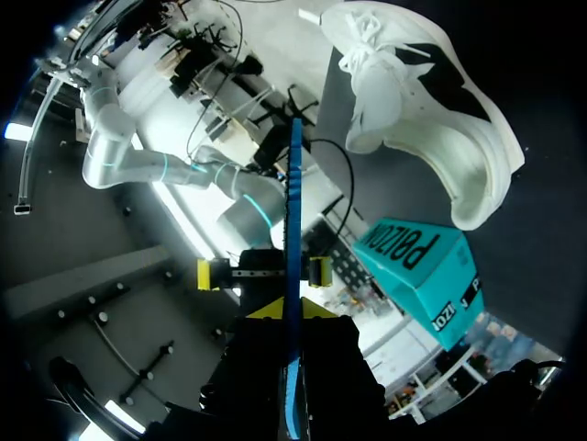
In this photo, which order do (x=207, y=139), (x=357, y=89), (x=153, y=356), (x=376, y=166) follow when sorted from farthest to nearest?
(x=207, y=139) → (x=153, y=356) → (x=376, y=166) → (x=357, y=89)

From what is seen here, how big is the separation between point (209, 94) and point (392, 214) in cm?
347.1

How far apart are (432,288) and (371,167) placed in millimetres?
327

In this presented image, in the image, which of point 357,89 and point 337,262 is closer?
point 357,89

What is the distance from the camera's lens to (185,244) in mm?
2940

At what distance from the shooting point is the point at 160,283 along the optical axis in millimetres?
2420

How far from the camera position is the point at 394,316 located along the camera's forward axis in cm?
297.6

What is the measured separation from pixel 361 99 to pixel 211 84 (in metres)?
4.346

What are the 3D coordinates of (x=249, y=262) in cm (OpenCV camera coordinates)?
(-5.5, 4.6, 23.5)

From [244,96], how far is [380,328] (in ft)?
16.637

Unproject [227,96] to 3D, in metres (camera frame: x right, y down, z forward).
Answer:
(-1.295, -2.527, 3.018)

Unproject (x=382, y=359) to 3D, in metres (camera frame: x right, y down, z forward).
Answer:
(1.456, 2.224, 2.402)

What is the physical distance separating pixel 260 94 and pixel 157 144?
244.2 centimetres

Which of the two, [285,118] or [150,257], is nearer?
[285,118]

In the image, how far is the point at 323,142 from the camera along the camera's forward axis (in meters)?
0.615

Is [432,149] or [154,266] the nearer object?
[432,149]

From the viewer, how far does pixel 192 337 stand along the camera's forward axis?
2204 millimetres

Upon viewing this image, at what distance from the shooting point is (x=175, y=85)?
2.666 m

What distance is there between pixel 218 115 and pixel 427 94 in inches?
142.08

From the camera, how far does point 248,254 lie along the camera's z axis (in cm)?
24.9

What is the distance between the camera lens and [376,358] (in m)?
2.505

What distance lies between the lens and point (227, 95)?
9.889 feet

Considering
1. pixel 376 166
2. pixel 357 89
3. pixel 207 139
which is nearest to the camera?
pixel 357 89
